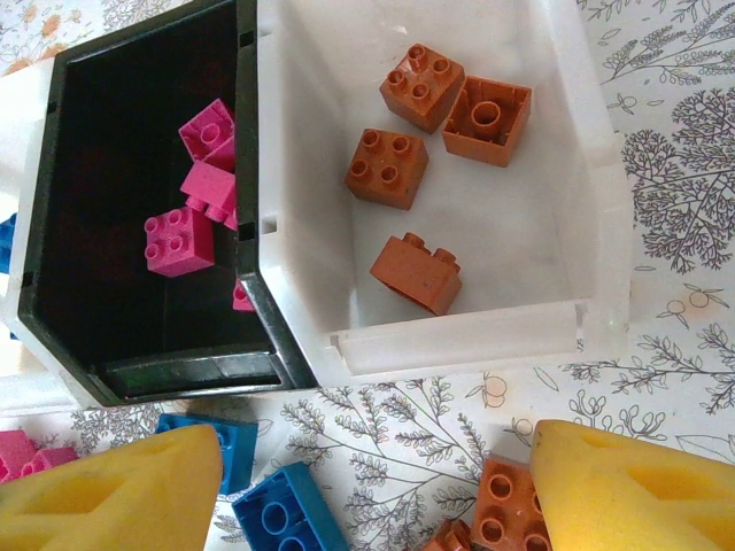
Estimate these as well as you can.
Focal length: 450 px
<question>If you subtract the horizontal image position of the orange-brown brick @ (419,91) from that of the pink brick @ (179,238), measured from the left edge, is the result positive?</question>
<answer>no</answer>
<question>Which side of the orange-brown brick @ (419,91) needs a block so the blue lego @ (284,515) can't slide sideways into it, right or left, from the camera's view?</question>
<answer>left</answer>
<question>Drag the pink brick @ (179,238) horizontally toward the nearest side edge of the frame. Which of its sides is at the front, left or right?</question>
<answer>left</answer>
